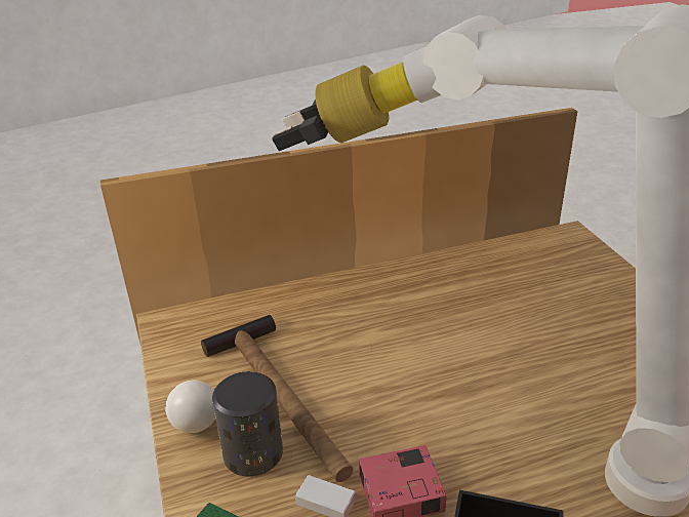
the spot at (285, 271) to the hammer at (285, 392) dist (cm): 37
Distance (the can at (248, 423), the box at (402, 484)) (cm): 19
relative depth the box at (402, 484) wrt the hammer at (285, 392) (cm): -14
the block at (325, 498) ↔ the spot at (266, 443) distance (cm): 9
